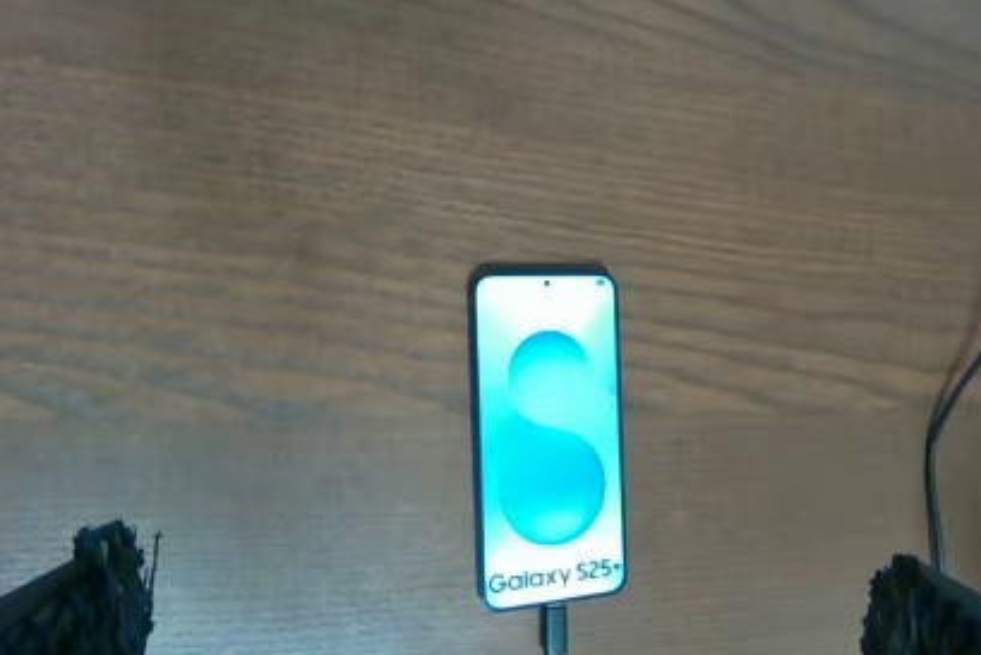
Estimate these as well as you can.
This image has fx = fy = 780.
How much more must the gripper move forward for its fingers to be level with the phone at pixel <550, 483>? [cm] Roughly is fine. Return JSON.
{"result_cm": 23}
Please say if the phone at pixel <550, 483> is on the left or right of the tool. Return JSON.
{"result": "right"}
